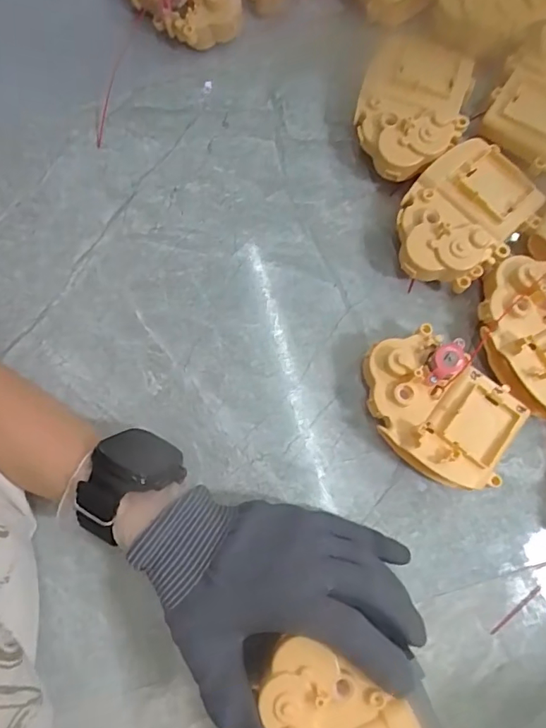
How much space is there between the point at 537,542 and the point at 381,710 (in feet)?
0.469

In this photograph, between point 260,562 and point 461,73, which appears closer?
point 260,562

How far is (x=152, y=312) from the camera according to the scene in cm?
34.2

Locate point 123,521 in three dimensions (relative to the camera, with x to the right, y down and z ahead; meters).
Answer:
(-0.080, 0.084, 0.267)

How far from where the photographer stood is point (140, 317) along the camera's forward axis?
34.3 cm

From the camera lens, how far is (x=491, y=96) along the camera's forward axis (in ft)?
1.160

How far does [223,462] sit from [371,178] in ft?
0.745

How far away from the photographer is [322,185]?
363 mm

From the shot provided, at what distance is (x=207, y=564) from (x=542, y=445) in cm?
22.5

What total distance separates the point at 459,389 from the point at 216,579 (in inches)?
6.96

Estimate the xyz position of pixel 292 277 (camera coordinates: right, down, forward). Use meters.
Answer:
(0.014, -0.060, 0.351)

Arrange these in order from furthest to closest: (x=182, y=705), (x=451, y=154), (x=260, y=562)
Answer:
(x=451, y=154) > (x=182, y=705) > (x=260, y=562)

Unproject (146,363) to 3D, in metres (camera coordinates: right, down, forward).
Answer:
(-0.085, 0.000, 0.337)

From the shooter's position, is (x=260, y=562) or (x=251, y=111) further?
(x=251, y=111)

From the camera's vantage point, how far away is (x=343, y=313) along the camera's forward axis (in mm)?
344

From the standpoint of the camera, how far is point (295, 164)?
36.9cm

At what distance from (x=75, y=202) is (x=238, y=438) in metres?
0.209

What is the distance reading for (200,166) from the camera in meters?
0.370

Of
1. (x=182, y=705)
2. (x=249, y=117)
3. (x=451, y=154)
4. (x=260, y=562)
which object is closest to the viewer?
(x=260, y=562)

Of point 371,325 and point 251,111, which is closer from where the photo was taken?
point 371,325

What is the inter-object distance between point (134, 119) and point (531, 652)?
1.472 feet

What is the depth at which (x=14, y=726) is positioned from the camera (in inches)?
8.84

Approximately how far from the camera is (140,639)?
303 millimetres
